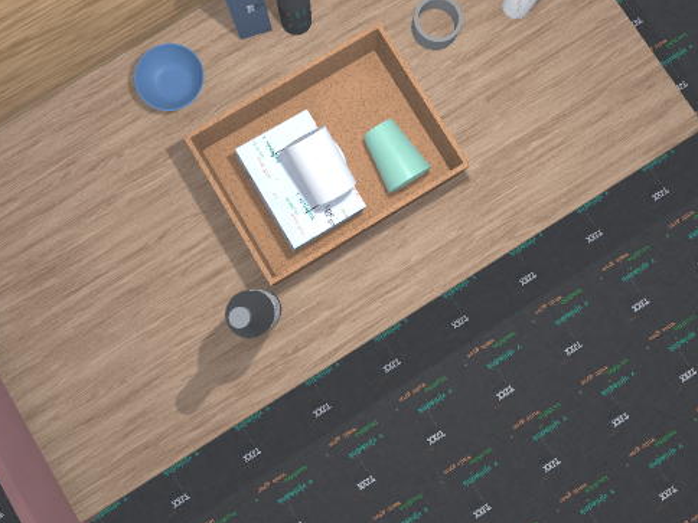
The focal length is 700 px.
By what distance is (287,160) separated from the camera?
1.249 meters

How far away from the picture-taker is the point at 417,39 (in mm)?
1320

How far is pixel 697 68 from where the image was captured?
77.44 inches

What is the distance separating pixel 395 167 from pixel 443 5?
0.346 metres

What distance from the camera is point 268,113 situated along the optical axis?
132.0 cm

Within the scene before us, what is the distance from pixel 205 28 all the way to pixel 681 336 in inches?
58.13

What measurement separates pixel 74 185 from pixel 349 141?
0.529 m

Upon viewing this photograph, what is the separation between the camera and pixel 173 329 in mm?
1307

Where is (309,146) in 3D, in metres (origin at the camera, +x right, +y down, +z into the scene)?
(-0.066, -0.191, 1.149)

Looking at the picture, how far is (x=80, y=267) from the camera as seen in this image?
130.7 cm

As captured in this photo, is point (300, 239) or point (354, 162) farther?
point (354, 162)

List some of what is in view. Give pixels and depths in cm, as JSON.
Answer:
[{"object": "cup", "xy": [394, 156], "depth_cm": 123.9}, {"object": "box", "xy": [290, 188], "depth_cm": 124.5}]

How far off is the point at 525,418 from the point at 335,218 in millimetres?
972

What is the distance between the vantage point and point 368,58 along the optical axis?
1327 millimetres

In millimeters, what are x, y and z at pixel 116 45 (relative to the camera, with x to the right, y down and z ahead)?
(-519, -480, 1515)

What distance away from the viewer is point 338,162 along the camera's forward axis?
1.173 metres
